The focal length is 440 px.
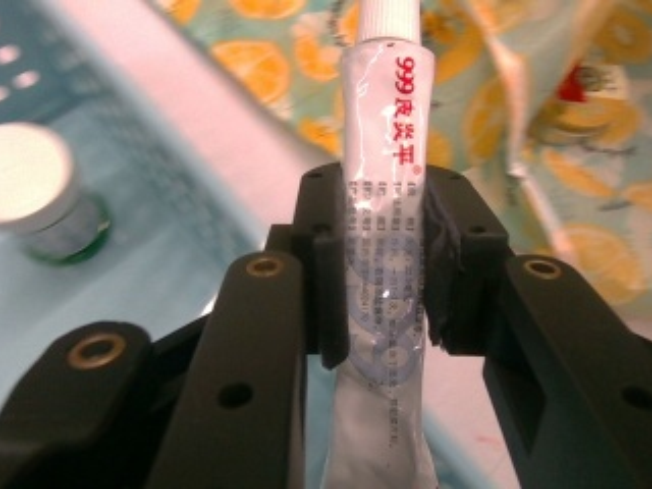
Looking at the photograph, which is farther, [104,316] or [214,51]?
[214,51]

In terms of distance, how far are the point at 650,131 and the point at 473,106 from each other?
126 mm

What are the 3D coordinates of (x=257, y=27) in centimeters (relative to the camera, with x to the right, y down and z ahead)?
(-3.9, -12.7, 25.9)

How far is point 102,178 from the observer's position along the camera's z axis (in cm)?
22.6

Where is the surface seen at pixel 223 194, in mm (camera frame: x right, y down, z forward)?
(-33, -16, 145)

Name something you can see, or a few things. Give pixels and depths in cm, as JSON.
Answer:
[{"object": "ointment tube", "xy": [382, 204], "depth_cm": 8.7}]

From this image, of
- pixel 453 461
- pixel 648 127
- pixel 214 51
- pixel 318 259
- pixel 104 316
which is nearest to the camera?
pixel 318 259

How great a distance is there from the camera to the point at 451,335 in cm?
8.7

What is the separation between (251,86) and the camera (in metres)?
0.242

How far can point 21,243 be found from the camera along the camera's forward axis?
0.692 ft

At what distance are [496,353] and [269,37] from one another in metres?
0.234

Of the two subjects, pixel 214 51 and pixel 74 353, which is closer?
pixel 74 353

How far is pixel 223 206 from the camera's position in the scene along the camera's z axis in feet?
0.476

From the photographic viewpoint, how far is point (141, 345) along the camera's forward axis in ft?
0.214

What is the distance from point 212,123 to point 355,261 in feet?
0.592

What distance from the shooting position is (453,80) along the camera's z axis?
10.16 inches

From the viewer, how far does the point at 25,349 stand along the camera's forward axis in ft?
0.647

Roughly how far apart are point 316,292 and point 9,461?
51 mm
